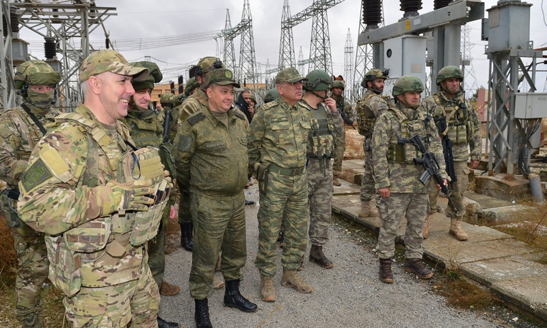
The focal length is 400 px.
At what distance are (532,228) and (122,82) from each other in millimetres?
5154

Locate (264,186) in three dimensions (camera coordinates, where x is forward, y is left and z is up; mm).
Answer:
(3842, 89, -213)

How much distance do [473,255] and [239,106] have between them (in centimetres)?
469

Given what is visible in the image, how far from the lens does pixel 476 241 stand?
188 inches

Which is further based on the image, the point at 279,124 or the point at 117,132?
the point at 279,124

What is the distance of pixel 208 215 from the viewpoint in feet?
10.5

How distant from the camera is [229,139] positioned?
10.8 ft

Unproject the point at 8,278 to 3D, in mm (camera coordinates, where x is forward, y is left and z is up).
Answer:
(4086, 2704, -1169)

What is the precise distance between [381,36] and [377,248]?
5321mm

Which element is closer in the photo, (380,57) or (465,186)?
(465,186)

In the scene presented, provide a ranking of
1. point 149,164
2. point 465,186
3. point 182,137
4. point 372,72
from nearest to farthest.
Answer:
point 149,164
point 182,137
point 465,186
point 372,72

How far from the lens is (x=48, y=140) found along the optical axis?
1.78 meters

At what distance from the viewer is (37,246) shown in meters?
3.02

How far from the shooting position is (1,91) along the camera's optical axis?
239 inches

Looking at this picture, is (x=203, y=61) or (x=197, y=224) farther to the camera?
(x=203, y=61)

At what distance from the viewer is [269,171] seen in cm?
384

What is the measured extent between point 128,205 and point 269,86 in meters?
25.3

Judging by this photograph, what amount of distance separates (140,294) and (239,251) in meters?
1.44

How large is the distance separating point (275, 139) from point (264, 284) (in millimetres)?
1404

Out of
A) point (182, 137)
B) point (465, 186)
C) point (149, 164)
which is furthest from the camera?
point (465, 186)

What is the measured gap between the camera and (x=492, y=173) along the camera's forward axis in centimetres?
739

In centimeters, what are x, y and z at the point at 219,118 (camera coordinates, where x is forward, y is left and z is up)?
(329, 45, 37)

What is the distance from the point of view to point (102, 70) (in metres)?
1.94
